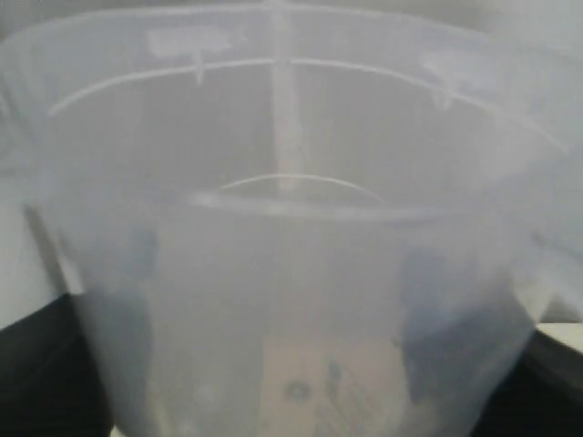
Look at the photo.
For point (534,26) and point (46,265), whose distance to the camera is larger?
point (46,265)
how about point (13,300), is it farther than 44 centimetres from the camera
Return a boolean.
False
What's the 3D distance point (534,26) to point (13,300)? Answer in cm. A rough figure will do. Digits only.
33
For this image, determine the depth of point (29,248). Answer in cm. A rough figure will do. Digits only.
28
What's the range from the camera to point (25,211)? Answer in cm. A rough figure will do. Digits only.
27
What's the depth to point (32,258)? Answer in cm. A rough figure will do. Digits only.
29
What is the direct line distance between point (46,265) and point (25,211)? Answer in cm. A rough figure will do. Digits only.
6
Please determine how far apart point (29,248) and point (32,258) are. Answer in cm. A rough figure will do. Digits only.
1
